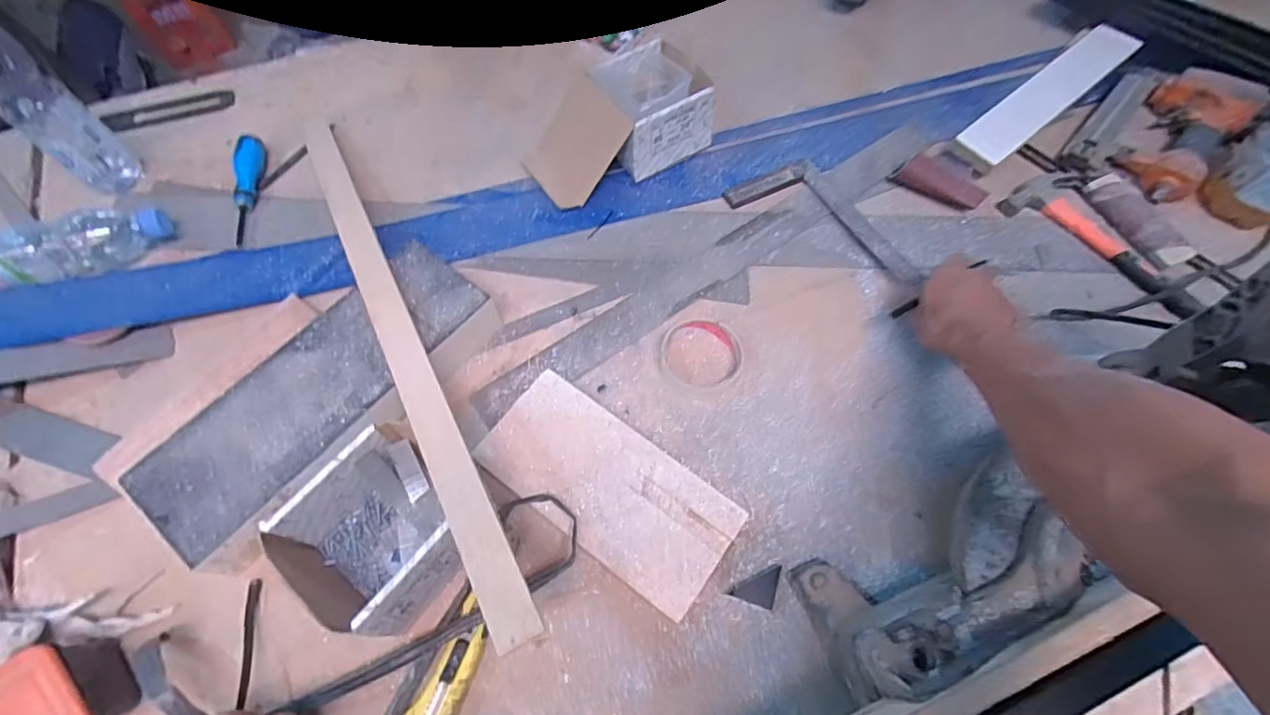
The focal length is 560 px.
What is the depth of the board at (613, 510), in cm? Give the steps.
Edge pixels: (508, 410), (714, 572)
Physical size parallel to the image plane ≈ 25.5 cm
Size in the image = sqrt((714 - 508)^2 + (572 - 410)^2) = 262 px
Distance = focal length * physical size / size in the image = 560 * 25.5 / 262 = 54.5 cm
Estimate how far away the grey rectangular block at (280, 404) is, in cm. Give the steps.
Edge pixels: (152, 524), (455, 270)
Physical size parallel to the image plane ≈ 39.6 cm
Size in the image = sqrt((455 - 152)^2 + (524 - 270)^2) = 395 px
Distance = focal length * physical size / size in the image = 560 * 39.6 / 395 = 56.1 cm
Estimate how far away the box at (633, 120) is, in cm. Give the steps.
Edge pixels: (524, 167), (709, 76)
Physical size parallel to the image plane ≈ 26.0 cm
Size in the image = sqrt((709 - 524)^2 + (167 - 76)^2) = 206 px
Distance = focal length * physical size / size in the image = 560 * 26.0 / 206 = 70.7 cm
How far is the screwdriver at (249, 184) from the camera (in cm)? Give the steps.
Edge pixels: (243, 134), (243, 246)
Physical size parallel to the image plane ≈ 14.0 cm
Size in the image = 246 - 134 = 112 px
Distance = focal length * physical size / size in the image = 560 * 14.0 / 112 = 70.0 cm
